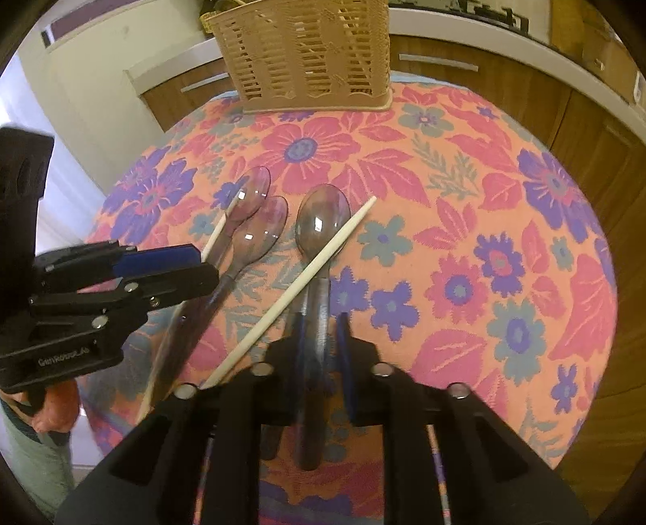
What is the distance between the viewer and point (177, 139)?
0.279 metres

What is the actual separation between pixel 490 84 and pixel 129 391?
0.650 metres

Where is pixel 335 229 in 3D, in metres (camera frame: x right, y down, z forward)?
(0.007, -0.020, 0.150)

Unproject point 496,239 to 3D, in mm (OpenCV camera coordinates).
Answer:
(120, -16, 142)

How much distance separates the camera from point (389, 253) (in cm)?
15.0

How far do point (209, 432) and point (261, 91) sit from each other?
314 mm

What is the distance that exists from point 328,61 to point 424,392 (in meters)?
0.272

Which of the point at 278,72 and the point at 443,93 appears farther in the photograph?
the point at 443,93

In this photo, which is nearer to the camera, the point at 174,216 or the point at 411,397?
the point at 411,397

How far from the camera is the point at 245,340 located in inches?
5.24

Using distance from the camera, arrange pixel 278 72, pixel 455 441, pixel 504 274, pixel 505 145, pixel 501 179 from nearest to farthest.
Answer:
1. pixel 455 441
2. pixel 504 274
3. pixel 501 179
4. pixel 505 145
5. pixel 278 72

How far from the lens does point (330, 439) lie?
10.5cm

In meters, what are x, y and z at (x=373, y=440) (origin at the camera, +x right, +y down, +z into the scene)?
(0.026, 0.091, 0.102)

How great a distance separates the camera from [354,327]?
13.3 centimetres

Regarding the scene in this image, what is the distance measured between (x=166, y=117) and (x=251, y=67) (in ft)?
1.592

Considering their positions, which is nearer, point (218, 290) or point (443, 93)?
point (218, 290)

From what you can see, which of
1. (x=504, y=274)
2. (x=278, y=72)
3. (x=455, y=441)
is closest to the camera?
(x=455, y=441)

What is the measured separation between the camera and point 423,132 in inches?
8.02

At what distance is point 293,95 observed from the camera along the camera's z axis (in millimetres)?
235

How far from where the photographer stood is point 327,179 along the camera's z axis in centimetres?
18.7

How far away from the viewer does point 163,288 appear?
0.103 meters

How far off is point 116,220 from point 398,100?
36.6 cm

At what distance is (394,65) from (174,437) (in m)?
0.515
